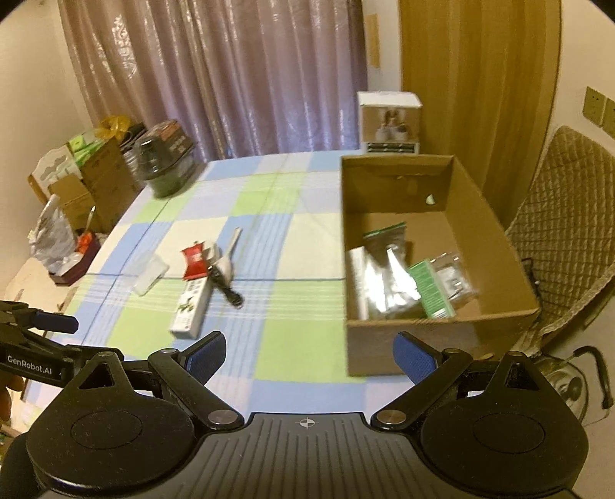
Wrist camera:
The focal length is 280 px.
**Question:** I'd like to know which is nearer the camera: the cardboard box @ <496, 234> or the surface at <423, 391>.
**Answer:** The surface at <423, 391>

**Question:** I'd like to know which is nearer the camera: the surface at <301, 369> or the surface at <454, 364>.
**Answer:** The surface at <454, 364>

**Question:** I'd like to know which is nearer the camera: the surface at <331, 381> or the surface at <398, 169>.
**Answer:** The surface at <331, 381>

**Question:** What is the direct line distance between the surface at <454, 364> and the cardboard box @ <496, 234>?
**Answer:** About 32.6 centimetres

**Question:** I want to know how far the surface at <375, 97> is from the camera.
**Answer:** About 54.1 centimetres

